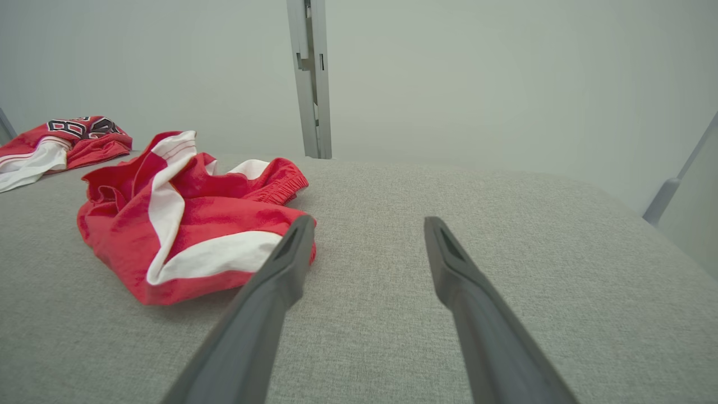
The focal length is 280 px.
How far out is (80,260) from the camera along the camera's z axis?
25.1cm

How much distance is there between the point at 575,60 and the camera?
23.41 inches

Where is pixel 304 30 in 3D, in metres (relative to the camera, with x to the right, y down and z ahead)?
(-0.123, -0.388, 0.624)

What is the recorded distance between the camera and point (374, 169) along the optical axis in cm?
43.0

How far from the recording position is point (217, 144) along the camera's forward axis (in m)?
0.79

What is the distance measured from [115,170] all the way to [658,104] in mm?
1026

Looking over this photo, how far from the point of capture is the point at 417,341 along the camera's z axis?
19.2cm

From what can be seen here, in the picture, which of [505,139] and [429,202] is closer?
[429,202]

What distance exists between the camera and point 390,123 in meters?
0.71

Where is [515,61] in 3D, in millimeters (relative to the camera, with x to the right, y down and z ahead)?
(351, -311, 608)

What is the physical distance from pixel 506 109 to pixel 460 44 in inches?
7.48

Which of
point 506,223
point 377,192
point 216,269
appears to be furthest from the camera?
point 377,192

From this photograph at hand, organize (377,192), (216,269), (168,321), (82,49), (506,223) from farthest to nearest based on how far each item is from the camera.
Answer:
(82,49) > (377,192) > (506,223) > (168,321) > (216,269)

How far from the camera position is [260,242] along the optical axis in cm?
19.0

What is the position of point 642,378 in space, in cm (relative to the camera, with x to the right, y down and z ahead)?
(18.9, 11.9, 17.1)

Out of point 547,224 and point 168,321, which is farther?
point 547,224

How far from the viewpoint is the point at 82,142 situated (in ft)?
1.46

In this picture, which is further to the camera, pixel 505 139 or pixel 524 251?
pixel 505 139

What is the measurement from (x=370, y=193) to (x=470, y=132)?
0.47m

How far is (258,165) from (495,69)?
22.73 inches

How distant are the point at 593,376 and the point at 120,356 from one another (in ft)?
1.05

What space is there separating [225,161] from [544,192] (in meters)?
0.48

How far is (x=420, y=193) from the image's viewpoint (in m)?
0.36
